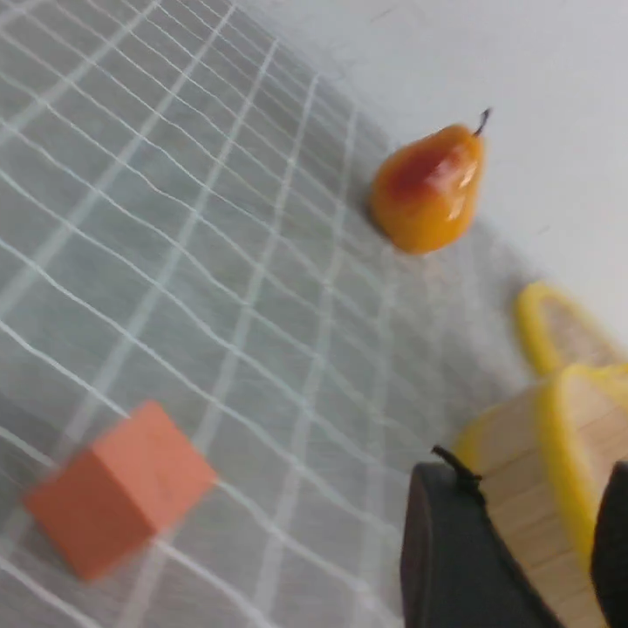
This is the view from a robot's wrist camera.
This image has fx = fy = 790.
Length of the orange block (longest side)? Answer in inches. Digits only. 2
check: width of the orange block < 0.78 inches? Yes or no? no
